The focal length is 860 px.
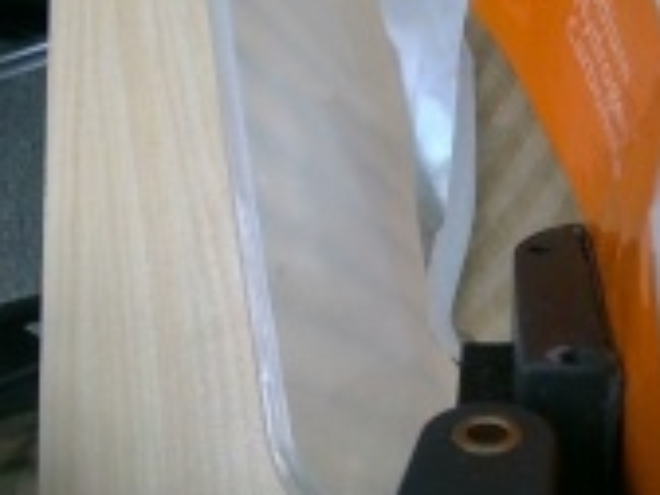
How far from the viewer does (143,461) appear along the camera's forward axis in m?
0.230

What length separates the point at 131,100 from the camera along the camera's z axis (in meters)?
0.276

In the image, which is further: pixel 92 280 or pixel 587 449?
pixel 92 280

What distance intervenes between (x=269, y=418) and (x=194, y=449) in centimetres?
11.6

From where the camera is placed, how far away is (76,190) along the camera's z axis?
271mm

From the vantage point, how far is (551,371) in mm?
74

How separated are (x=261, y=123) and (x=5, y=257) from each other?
3.645 ft

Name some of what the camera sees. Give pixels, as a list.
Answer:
- clear plastic container [261,155]

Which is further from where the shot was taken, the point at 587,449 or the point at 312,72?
the point at 312,72

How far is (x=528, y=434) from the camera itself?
0.069 meters

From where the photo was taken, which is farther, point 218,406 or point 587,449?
point 218,406

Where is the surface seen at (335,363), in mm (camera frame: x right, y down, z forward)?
(1, 18, 135)

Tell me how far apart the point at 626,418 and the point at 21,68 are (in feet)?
4.338

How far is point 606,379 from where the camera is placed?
0.073 meters

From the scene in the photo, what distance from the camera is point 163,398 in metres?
0.234

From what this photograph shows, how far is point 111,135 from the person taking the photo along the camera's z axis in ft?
0.898

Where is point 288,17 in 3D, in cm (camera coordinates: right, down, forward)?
(-0.7, -4.2, 16.0)

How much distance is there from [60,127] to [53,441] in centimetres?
9.7
